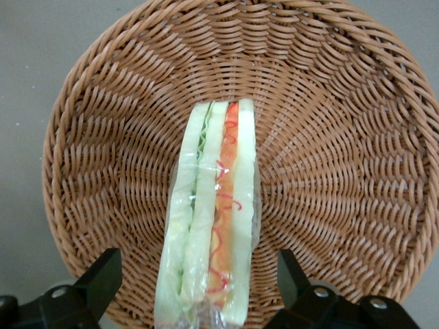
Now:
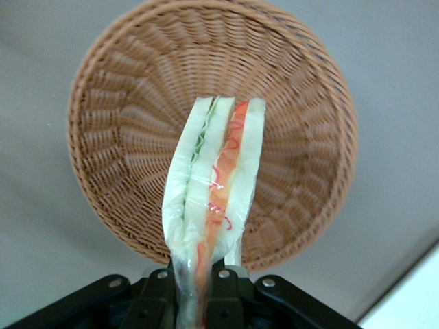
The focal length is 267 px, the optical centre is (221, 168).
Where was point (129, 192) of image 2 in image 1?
[117, 233]
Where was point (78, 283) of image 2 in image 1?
out of view
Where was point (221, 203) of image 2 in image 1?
moved
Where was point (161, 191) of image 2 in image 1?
[160, 235]
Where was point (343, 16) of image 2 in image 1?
[423, 56]
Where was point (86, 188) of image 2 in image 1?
[58, 224]
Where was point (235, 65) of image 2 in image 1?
[290, 90]
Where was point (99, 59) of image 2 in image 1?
[117, 48]
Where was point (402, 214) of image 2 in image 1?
out of view
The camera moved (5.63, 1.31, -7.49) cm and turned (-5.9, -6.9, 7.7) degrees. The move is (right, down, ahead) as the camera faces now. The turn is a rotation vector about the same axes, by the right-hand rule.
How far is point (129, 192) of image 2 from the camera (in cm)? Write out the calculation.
Match in image 1: (117, 233)
Lens distortion: small
Corrected for the turn = (117, 233) rotated by (5.9, 6.9, -7.7) degrees = (161, 213)
Parallax in x = 161 − 129 = 32 px
Pixels from centre = 161 − 221 = -60 px
Depth = (focal length × move right − pixels from centre × move ahead) / parallax = (267 × 5.63 − (-60) × (-7.49)) / 32 = (1503.21 − 449.4) / 32 = 1053.81 / 32 = 32.9 cm
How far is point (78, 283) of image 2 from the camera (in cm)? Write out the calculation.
Match in image 1: out of view, so can't triangulate
Depth ≈ 41.7 cm
